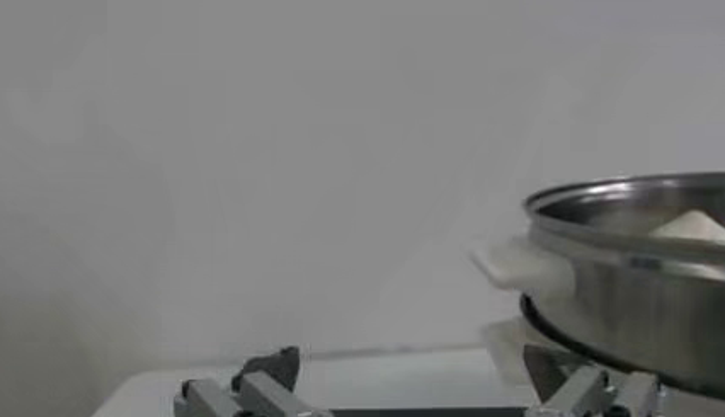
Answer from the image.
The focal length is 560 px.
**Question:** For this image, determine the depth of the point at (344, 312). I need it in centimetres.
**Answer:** 69.2

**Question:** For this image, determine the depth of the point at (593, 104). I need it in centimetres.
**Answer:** 64.5

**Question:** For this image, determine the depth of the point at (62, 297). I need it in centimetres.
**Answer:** 69.3

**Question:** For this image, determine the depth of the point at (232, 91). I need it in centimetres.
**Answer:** 64.8

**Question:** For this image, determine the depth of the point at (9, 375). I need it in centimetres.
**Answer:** 71.1

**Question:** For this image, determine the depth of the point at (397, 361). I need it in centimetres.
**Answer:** 67.0

